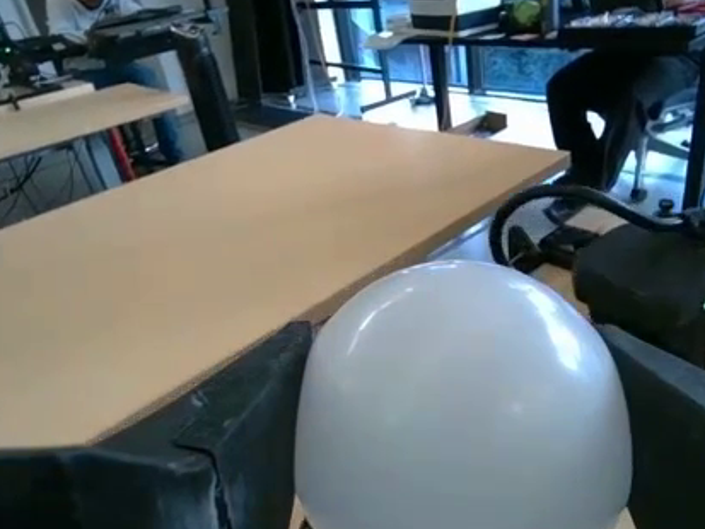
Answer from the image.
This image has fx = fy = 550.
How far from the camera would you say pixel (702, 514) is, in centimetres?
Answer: 7.0 cm
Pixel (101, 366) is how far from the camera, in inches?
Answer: 24.1 in
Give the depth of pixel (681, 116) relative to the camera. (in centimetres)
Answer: 243.7 cm
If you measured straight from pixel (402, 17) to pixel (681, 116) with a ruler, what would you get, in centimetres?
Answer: 139.5 cm
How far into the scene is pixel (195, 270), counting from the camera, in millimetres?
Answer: 768 mm
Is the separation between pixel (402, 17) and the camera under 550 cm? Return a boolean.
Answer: true
